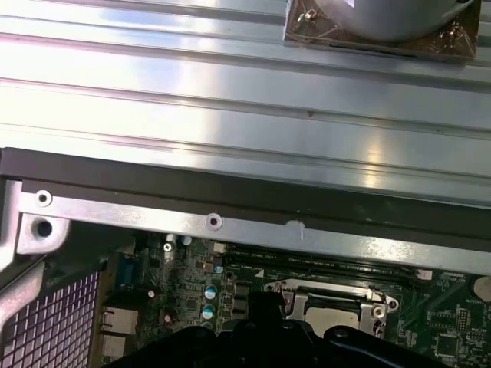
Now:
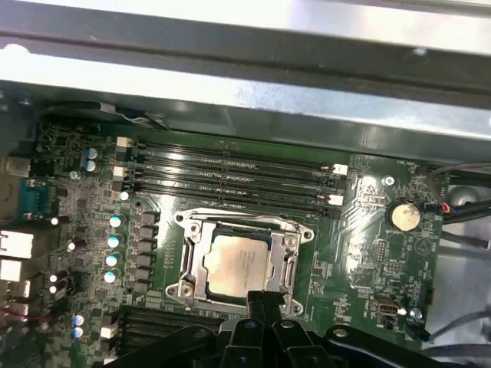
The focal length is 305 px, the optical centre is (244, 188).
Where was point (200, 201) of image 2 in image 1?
[289, 272]
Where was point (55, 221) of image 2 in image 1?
[152, 294]
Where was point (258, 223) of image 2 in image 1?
[347, 294]
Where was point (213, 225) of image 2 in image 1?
[305, 297]
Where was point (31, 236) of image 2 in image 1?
[136, 313]
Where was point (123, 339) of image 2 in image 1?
out of view
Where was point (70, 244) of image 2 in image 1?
[165, 317]
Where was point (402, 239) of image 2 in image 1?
[482, 308]
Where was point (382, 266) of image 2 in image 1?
[464, 335]
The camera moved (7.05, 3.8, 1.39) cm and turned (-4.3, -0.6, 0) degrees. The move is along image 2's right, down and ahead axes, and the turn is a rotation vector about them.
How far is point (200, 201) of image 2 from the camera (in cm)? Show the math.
Same point in image 1: (289, 272)
Lens distortion: small
Without the rotation = (289, 272) rotated by (4.3, 0.6, 0) degrees = (291, 248)
Disparity in x = 291 - 200 = 91 px
Pixels from centre = 291 - 244 = 47 px
Depth = (focal length * move right - pixels from centre * move ahead) / disparity = (305 * 7.05 - 47 * 1.39) / 91 = (2150.25 - 65.33) / 91 = 2084.92 / 91 = 22.9 cm
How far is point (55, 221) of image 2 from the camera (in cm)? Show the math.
Same point in image 1: (152, 294)
Lens distortion: small
Without the rotation = (152, 294) rotated by (4.3, 0.6, 0) degrees = (158, 269)
Disparity in x = 158 - 55 = 103 px
Pixels from centre = 158 - 244 = -86 px
Depth = (focal length * move right - pixels from centre * move ahead) / disparity = (305 * 7.05 - (-86) * 1.39) / 103 = (2150.25 - (-119.54)) / 103 = 2269.79 / 103 = 22.0 cm
